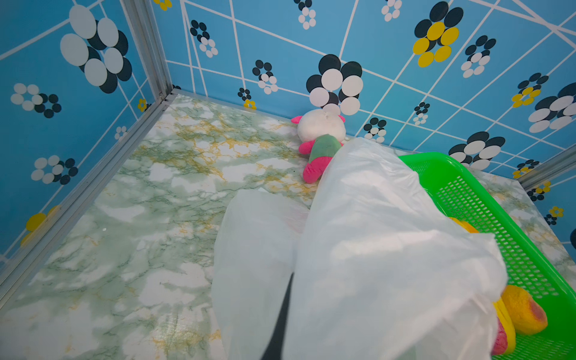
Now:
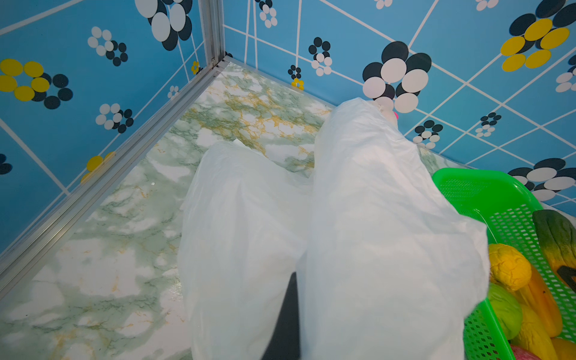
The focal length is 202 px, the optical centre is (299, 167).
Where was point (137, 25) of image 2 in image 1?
[68, 74]
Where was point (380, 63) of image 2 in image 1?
[319, 75]
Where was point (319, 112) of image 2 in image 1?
[273, 128]
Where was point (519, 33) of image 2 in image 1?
[422, 35]
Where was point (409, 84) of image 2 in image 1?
[348, 89]
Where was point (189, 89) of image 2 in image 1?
[138, 127]
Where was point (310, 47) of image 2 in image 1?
[253, 69]
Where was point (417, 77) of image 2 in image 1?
[353, 82]
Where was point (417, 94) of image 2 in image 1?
[357, 96]
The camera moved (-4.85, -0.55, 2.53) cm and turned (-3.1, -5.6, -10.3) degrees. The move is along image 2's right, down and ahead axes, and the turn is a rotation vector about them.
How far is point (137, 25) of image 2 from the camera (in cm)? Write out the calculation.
In image 1: (68, 74)
Lens distortion: small, but non-square pixels can throw off triangulation
Estimated depth ≈ 33.8 cm
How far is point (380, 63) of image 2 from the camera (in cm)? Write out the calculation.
In image 1: (319, 75)
Lens distortion: small, but non-square pixels can throw off triangulation
Estimated depth ≈ 47.3 cm
